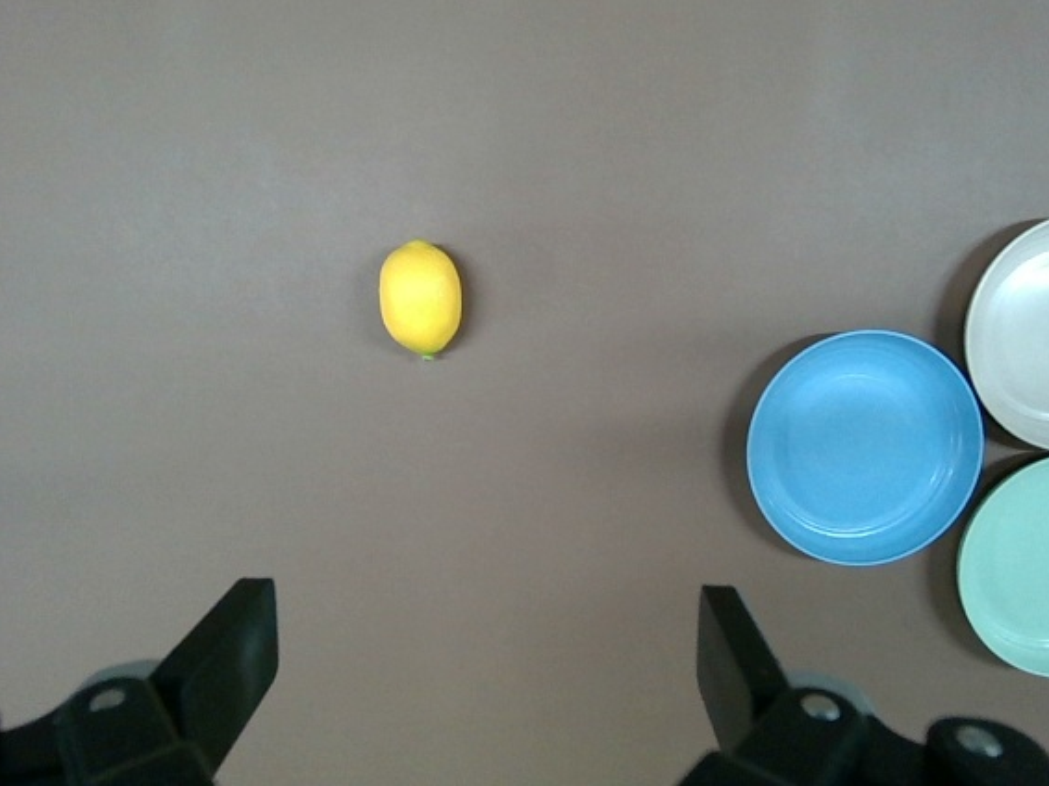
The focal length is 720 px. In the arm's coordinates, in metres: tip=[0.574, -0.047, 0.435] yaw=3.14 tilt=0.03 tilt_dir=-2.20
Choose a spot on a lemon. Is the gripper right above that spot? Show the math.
Lemon: pixel (419, 275)
Going straight down, the gripper lands at: (514, 389)
Error right in the picture ≈ -0.068 m
Error up in the picture ≈ 0.094 m
Picture right, in the arm's axes = (cos(yaw), sin(yaw)) = (cos(3.14), sin(3.14)) = (-1.000, 0.002)
Picture up, in the arm's axes = (-sin(yaw), cos(yaw)) = (-0.002, -1.000)
Move = error right × picture right + error up × picture up = -0.068 × (-1.000, 0.002) + 0.094 × (-0.002, -1.000) = (0.068, -0.094) m
New position = tip + move = (0.574, -0.047) + (0.068, -0.094) = (0.642, -0.141) m
Length of the move = √(0.068² + (-0.094)²) = 0.116 m
Lined up (within 0.02 m)? 0.116 ≥ 0.02, so no
